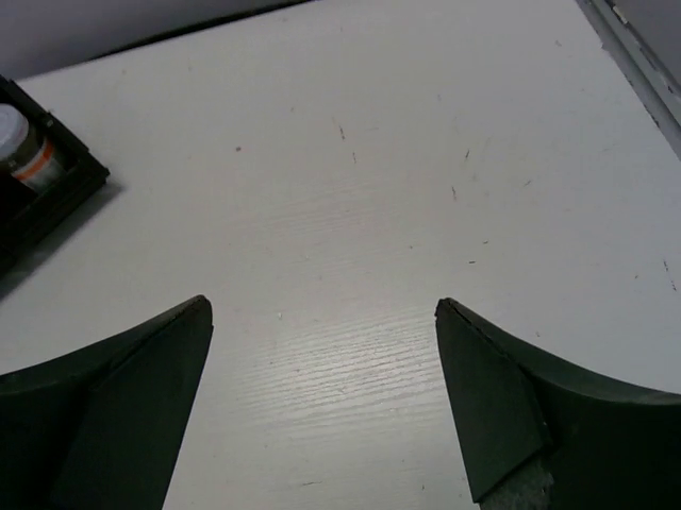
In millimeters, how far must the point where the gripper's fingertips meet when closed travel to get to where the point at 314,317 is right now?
197

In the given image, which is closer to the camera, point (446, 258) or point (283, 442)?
point (283, 442)

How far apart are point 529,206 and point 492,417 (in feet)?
0.966

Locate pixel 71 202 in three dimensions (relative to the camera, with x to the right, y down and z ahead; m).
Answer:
(-0.268, -0.059, 0.411)

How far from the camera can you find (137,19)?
560 millimetres

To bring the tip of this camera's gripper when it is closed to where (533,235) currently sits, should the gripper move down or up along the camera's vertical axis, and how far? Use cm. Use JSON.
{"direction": "up", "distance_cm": 3.8}

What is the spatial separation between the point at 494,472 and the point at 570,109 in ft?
1.281

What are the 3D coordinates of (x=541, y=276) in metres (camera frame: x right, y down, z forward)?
(0.157, 0.012, 0.325)

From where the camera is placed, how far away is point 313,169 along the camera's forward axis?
0.408 metres

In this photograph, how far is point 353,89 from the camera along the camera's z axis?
44.4 cm

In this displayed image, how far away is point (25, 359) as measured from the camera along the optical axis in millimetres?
374

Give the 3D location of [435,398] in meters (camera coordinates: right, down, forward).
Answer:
(0.069, 0.100, 0.301)

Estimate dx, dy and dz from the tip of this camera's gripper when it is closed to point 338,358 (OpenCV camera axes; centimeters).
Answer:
(0.5, 5.9, 17.6)

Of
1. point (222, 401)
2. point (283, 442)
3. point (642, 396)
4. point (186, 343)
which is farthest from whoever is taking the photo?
point (222, 401)

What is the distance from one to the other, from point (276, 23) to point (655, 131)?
0.429 m

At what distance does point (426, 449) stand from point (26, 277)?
412 mm

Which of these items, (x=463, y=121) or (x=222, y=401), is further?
(x=463, y=121)

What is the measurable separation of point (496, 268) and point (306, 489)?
219 mm

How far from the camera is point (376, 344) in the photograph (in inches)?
12.80

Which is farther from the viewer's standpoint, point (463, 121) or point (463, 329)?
point (463, 121)

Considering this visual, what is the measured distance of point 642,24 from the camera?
44.0 cm

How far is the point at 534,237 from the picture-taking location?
0.339 meters

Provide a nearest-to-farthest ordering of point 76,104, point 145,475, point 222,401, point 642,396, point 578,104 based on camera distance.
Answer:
point 642,396 → point 145,475 → point 222,401 → point 578,104 → point 76,104

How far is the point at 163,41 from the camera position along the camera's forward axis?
1.770ft

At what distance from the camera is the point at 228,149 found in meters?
0.439

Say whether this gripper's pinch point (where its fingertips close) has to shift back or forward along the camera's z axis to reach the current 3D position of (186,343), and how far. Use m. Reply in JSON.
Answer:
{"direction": "back", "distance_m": 0.023}

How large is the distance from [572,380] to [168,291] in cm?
36.1
